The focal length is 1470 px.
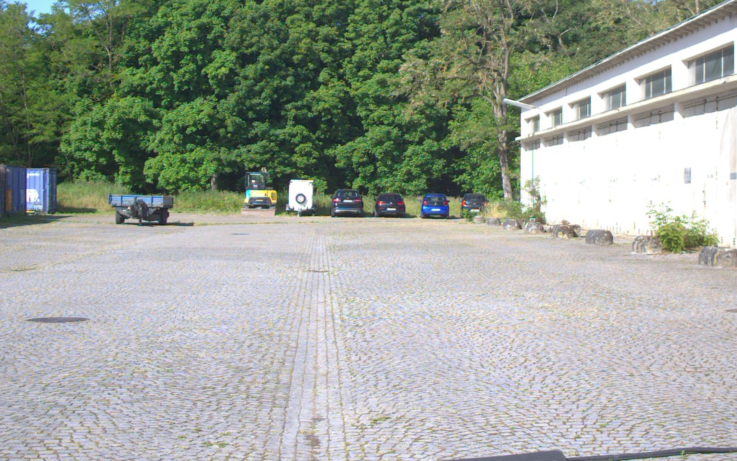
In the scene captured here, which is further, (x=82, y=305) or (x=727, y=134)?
(x=727, y=134)

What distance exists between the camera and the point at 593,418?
32.2ft

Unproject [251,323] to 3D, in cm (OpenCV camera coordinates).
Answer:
(-134, 106, 1687)

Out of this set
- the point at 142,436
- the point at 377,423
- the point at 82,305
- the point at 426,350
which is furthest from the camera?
the point at 82,305

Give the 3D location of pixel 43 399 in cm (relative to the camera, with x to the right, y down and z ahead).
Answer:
(-230, 119, 1043)

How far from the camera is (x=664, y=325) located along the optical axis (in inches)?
632

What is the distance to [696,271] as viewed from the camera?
2640 cm

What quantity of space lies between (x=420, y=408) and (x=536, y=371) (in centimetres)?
210

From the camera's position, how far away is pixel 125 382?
11.5 meters

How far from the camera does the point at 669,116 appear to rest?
42073 mm

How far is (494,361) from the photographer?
13112 mm

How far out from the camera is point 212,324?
54.5 ft

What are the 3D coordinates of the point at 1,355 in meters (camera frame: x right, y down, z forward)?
(-3.28, 1.11, 13.16)

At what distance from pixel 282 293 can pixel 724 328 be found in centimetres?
833

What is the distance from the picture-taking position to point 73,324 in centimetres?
1640

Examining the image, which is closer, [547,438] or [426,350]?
[547,438]

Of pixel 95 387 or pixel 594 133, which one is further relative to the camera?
pixel 594 133

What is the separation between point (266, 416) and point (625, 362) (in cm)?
403

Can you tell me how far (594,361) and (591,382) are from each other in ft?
4.50

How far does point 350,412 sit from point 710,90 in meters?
27.4

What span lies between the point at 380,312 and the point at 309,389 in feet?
23.0

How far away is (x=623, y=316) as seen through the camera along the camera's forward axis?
1742 centimetres

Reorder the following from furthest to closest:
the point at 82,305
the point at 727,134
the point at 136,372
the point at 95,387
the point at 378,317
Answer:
the point at 727,134
the point at 82,305
the point at 378,317
the point at 136,372
the point at 95,387
